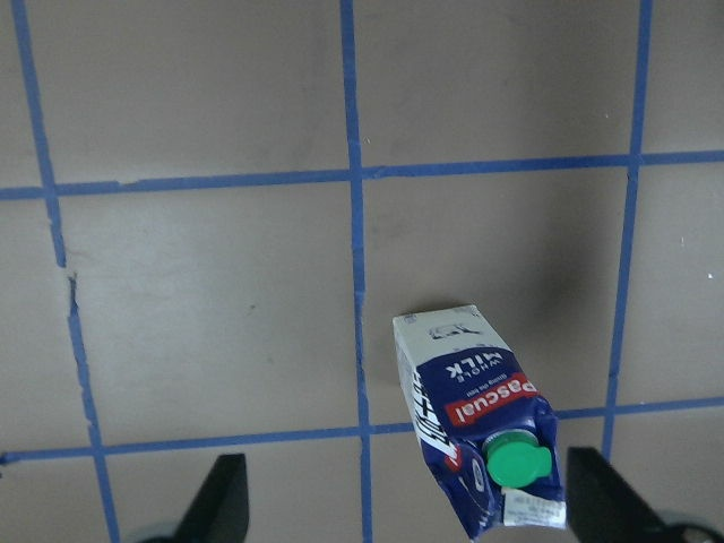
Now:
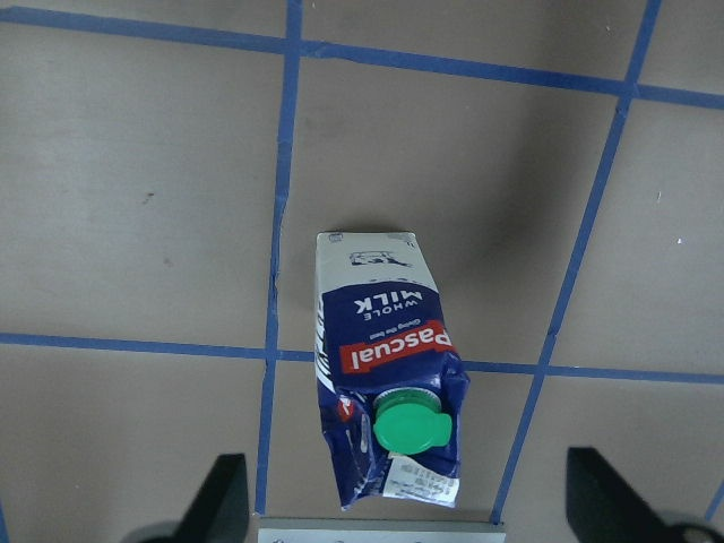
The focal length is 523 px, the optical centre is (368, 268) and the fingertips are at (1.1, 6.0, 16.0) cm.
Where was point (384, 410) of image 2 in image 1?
[493, 451]
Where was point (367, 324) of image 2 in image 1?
[461, 385]
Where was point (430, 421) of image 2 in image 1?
[532, 455]
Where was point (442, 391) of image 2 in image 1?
[537, 430]
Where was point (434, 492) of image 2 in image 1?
[547, 516]
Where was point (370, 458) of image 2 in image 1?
[488, 494]
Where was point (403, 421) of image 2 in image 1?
[510, 458]
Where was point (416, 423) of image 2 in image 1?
[521, 459]
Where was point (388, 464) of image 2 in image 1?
[502, 499]
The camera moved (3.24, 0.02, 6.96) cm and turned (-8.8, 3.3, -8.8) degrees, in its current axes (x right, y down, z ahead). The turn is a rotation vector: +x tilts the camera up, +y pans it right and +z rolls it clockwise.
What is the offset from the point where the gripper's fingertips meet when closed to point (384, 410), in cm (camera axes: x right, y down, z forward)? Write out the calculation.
Match in image 1: (493, 451)
Lens distortion: small
Corrected for the turn = (493, 451) rotated by (8.8, -3.3, 8.8) degrees = (435, 377)
Shift in x = 435 - 384 = 51 px
Pixels from centre = 435 - 368 = 67 px
Depth = (focal length × move right - pixels from centre × move ahead) / shift = (523 × 3.24 - 67 × 6.96) / 51 = (1694.52 - 466.32) / 51 = 1228.2 / 51 = 24.1 cm
Right of the camera = (x - centre x) × depth / focal length = (384 - 368) × 24.1 / 523 = 0.7 cm
Down from the camera = (y - centre y) × depth / focal length = (410 - 268) × 24.1 / 523 = 6.5 cm
From the fingertips = (right, down, depth) - fingertips = (0.7, 6.5, 24.1) - (1.1, 6.0, 16.0) = (-0.4, 0.5, 8.1) cm
If I closed now, would that point be between the fingertips? no
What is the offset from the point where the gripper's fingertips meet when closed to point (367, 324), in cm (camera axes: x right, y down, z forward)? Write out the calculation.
Match in image 1: (461, 385)
Lens distortion: small
Corrected for the turn = (461, 385) rotated by (8.8, -3.3, 8.8) degrees = (416, 313)
Shift in x = 416 - 367 = 49 px
Pixels from centre = 416 - 368 = 48 px
Depth = (focal length × move right - pixels from centre × move ahead) / shift = (523 × 3.24 - 48 × 6.96) / 49 = (1694.52 - 334.08) / 49 = 1360.44 / 49 = 27.8 cm
Right of the camera = (x - centre x) × depth / focal length = (367 - 368) × 27.8 / 523 = -0.1 cm
Down from the camera = (y - centre y) × depth / focal length = (324 - 268) × 27.8 / 523 = 3.0 cm
From the fingertips = (right, down, depth) - fingertips = (-0.1, 3.0, 27.8) - (1.1, 6.0, 16.0) = (-1.2, -3.0, 11.8) cm
If I closed now, would that point be between the fingertips? no
